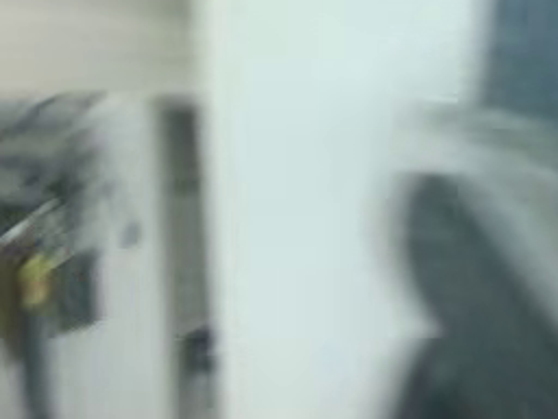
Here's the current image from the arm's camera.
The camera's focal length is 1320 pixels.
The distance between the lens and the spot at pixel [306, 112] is 0.75 metres.
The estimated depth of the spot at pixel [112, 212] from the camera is 2.05 metres.
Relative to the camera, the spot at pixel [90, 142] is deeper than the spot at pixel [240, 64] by 1.33 metres.
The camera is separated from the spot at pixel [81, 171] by 2.26 metres.
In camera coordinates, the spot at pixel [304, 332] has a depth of 0.77 metres.
